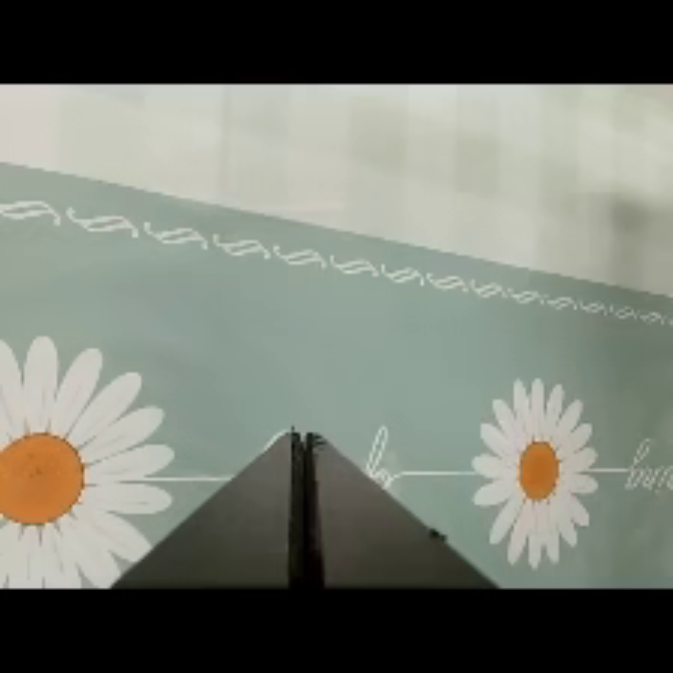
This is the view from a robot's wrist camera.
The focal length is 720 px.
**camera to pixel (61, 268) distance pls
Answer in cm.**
Pixel (61, 268) sits about 31.5 cm away.

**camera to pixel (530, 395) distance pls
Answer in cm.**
Pixel (530, 395) sits about 47.6 cm away.

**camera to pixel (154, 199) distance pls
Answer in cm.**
Pixel (154, 199) sits about 34.0 cm away.

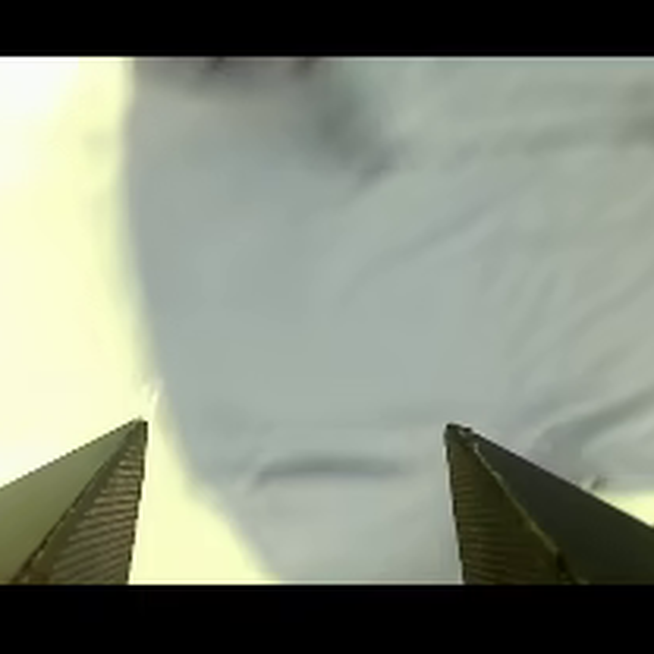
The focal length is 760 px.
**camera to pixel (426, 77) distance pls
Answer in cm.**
Pixel (426, 77) sits about 25.9 cm away.

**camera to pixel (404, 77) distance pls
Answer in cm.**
Pixel (404, 77) sits about 25.6 cm away.

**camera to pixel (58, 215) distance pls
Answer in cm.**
Pixel (58, 215) sits about 23.4 cm away.

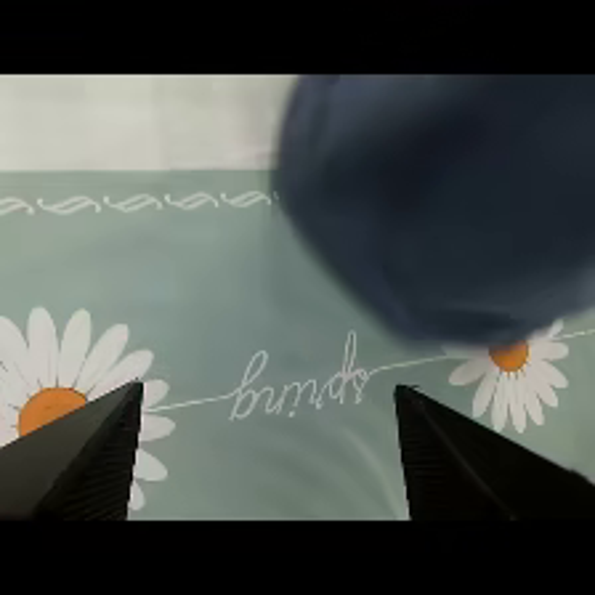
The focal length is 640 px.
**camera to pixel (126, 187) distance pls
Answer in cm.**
Pixel (126, 187) sits about 35.9 cm away.

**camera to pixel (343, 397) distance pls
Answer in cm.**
Pixel (343, 397) sits about 40.1 cm away.

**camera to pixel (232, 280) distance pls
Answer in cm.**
Pixel (232, 280) sits about 38.0 cm away.

